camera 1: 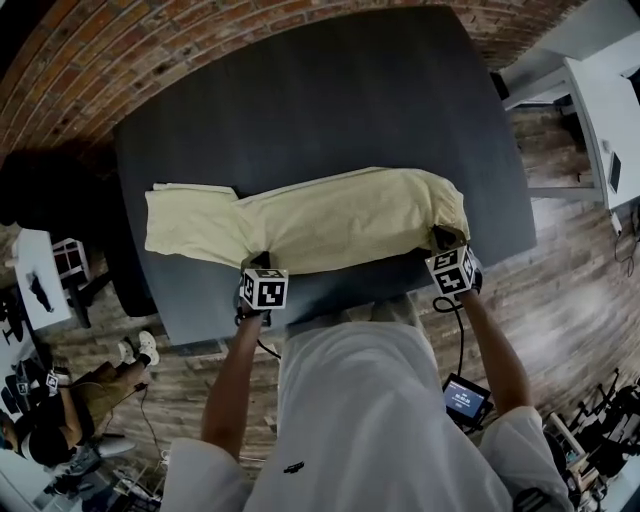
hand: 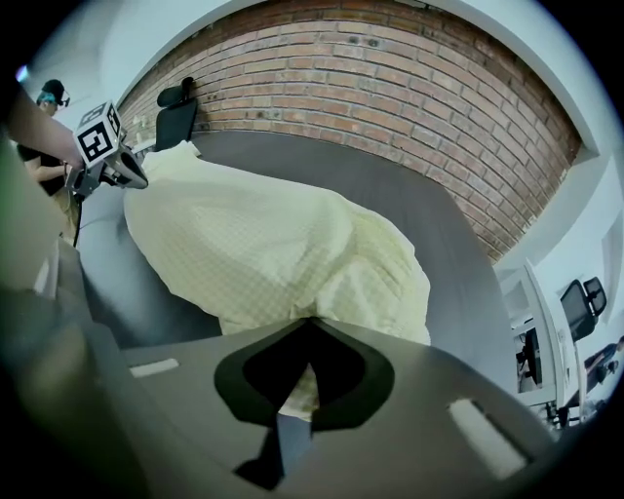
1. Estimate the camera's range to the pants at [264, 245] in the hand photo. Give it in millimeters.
147
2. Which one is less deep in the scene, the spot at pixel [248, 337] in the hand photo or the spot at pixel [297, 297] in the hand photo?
spot at pixel [248, 337] in the hand photo
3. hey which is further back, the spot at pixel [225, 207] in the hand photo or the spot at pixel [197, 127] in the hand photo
spot at pixel [197, 127] in the hand photo
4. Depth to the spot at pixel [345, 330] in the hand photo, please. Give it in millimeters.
83
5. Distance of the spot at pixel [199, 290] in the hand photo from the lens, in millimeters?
120
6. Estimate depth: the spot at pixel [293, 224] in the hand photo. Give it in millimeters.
160
